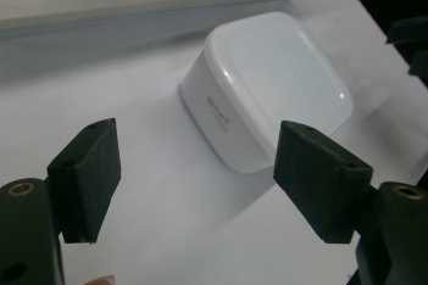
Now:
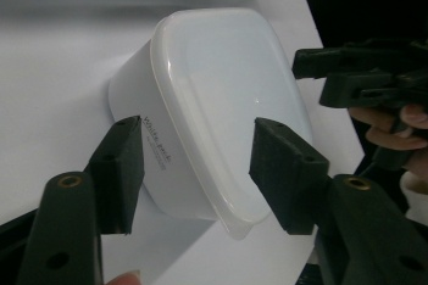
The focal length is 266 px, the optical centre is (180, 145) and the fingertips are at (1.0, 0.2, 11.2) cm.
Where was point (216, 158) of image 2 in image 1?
[260, 113]
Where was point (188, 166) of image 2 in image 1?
[241, 122]
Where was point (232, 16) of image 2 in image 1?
[262, 21]
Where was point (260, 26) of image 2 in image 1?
[287, 22]
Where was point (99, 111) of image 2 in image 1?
[177, 104]
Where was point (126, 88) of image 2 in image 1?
[193, 83]
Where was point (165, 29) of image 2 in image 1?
[212, 39]
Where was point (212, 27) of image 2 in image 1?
[246, 31]
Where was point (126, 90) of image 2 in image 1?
[193, 85]
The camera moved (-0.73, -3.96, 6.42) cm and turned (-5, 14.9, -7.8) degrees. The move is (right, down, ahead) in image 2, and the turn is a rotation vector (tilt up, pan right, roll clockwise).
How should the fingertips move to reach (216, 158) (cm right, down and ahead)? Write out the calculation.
Match in image 1: (260, 113)
Lens distortion: small
Corrected for the turn = (260, 113) rotated by (5, -14.9, 7.8) degrees = (194, 97)
Disparity in y = 97 - 158 = -61 px
Pixels from centre = 97 - 145 = -48 px
Depth = (focal length * move down - pixels from centre * move ahead) / disparity = (266 * (-3.96) - (-48) * 6.42) / (-61) = (-1053.36 - (-308.16)) / (-61) = -745.2 / (-61) = 12.2 cm
Right of the camera = (x - centre x) * depth / focal length = (216 - 180) * 12.2 / 266 = 1.7 cm
Down from the camera = (y - centre y) * depth / focal length = (158 - 145) * 12.2 / 266 = 0.6 cm
Offset = (right, down, depth) - fingertips = (1.7, 0.6, 12.2) - (1.0, 0.2, 11.2) = (0.7, 0.4, 1.0) cm
Would closing now pinch that exact spot? maybe
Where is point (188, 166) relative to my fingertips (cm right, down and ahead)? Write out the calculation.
Match in image 1: (241, 122)
Lens distortion: small
Corrected for the turn = (241, 122) rotated by (5, -14.9, 7.8) degrees = (175, 103)
Disparity in y = 103 - 166 = -63 px
Pixels from centre = 103 - 145 = -42 px
Depth = (focal length * move down - pixels from centre * move ahead) / disparity = (266 * (-3.96) - (-42) * 6.42) / (-63) = (-1053.36 - (-269.64)) / (-63) = -783.72 / (-63) = 12.4 cm
Right of the camera = (x - centre x) * depth / focal length = (188 - 180) * 12.4 / 266 = 0.4 cm
Down from the camera = (y - centre y) * depth / focal length = (166 - 145) * 12.4 / 266 = 1.0 cm
Offset = (right, down, depth) - fingertips = (0.4, 1.0, 12.4) - (1.0, 0.2, 11.2) = (-0.6, 0.8, 1.2) cm
Would closing now pinch that exact spot? maybe
